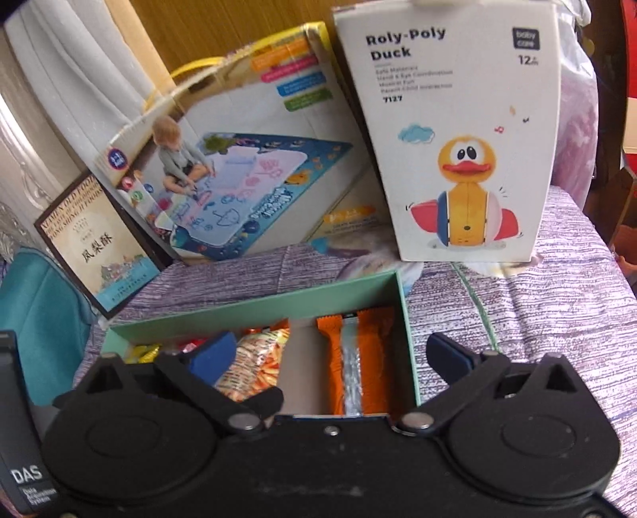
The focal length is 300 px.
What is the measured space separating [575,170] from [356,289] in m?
0.361

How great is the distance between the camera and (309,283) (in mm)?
321

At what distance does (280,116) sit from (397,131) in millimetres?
116

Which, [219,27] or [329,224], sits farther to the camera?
[329,224]

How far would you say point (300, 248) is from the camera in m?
0.363

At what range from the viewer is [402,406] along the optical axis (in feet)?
0.622

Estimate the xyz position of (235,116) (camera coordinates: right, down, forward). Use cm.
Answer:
(-8.8, -13.7, 24.2)

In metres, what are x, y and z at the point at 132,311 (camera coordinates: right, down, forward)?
(-0.312, 0.077, 0.390)

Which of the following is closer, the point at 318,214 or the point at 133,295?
the point at 318,214

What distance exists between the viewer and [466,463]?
0.132ft

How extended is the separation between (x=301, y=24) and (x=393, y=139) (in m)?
0.162

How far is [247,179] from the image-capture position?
298mm

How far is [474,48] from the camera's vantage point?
0.396 ft

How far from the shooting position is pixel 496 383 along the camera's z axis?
6.9cm

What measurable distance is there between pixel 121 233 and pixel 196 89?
0.284 meters

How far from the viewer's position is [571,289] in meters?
0.215

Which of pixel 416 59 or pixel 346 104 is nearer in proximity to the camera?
pixel 416 59

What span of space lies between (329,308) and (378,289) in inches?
1.89

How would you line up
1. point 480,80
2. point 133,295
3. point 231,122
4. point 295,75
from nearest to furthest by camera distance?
point 480,80, point 295,75, point 231,122, point 133,295

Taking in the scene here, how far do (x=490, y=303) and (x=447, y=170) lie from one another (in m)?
0.122

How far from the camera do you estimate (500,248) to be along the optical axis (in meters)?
0.243

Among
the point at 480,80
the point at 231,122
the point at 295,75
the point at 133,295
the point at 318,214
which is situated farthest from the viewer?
the point at 133,295

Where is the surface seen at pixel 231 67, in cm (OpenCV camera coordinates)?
(-8.5, -16.8, 20.5)
